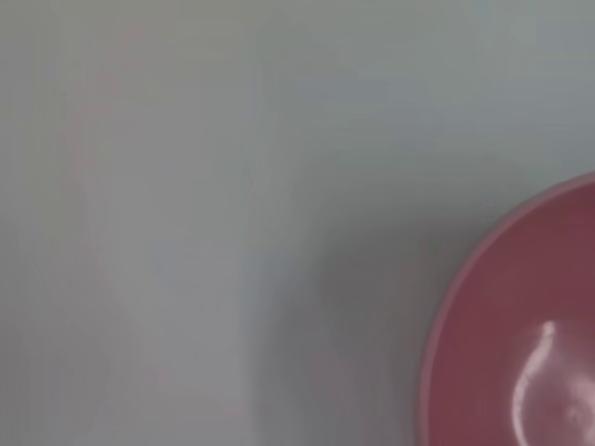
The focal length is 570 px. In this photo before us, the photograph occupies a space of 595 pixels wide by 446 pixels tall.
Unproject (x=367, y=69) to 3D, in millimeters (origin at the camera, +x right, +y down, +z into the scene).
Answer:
(28, -64, 227)

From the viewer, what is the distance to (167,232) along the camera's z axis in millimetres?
229

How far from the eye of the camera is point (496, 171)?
0.709 feet

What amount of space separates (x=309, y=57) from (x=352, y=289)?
0.312ft

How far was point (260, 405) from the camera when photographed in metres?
0.217

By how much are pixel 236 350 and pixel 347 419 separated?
4.9 centimetres

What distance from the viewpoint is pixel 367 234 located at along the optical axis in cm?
22.0

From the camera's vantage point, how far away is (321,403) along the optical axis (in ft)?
0.705

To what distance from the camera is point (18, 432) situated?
22.9 cm

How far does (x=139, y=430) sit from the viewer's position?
221mm

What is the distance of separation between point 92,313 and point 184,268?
4.1cm

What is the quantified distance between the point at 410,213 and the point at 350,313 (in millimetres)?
45

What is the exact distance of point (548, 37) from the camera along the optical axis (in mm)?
219

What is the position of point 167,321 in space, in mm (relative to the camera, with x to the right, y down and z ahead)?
(-51, 36, 224)

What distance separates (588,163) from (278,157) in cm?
11.6

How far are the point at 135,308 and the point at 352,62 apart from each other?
13.1 centimetres

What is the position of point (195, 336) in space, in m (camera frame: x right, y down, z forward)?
(-0.039, 0.042, 0.222)

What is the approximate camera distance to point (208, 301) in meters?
0.224
